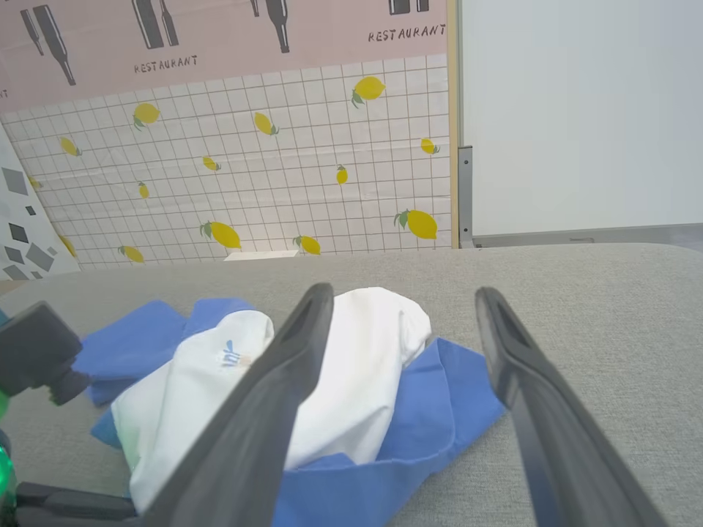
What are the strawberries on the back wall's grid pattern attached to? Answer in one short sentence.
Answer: The fruits on the grid pattern are yellow lemons, not strawberries, and they are printed with green leaves.
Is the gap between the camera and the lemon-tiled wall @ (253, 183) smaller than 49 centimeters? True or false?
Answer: False.
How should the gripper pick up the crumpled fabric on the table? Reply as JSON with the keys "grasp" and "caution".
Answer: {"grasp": "pinch a raised fold or a loose edge between the fingers", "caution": "lift slowly so the fabric does not slip or snag"}
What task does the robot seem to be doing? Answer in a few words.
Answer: Handling or folding crumpled cloth
